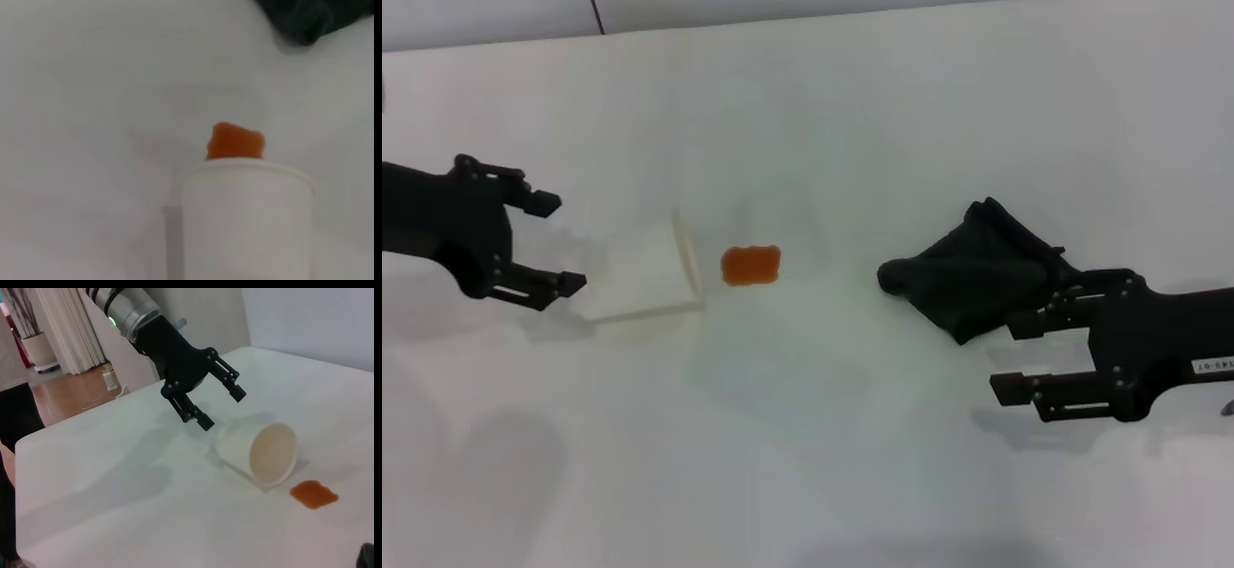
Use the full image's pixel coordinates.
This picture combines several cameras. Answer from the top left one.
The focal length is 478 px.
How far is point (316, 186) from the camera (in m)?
0.292
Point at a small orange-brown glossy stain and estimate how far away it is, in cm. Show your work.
Position in the image: (235, 141)
Edges: (210, 141), (265, 139)
Span in pixels = sqrt((265 - 210)^2 + (141 - 139)^2) = 55 px
Real span: about 3.6 cm
Depth = focal length * real span / span in pixels = 478 * 3.6 / 55 = 31.3 cm
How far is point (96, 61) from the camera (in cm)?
38.6
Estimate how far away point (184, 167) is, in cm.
31.2
